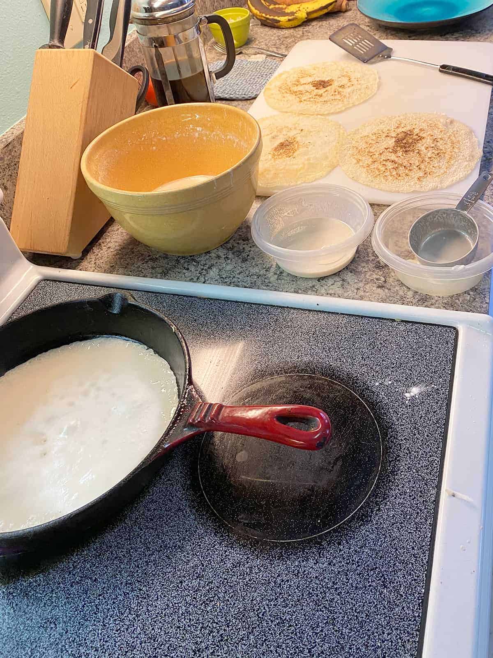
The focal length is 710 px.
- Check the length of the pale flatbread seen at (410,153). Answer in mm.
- 181 millimeters
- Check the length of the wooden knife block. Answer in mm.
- 243 millimeters
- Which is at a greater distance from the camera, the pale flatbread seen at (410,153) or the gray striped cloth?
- the gray striped cloth
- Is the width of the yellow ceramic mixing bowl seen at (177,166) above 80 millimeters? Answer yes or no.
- yes
